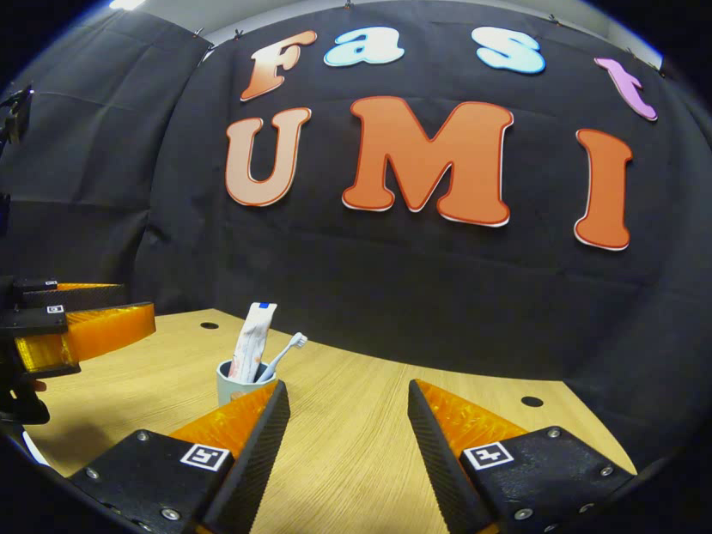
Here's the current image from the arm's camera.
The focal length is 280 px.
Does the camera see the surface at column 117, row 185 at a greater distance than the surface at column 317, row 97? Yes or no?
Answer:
Yes
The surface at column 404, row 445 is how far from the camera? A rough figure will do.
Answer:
241 mm
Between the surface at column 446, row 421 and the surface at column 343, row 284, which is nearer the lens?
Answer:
The surface at column 446, row 421
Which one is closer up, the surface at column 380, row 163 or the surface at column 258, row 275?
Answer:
The surface at column 380, row 163
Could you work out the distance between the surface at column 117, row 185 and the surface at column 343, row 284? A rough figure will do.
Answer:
829 mm
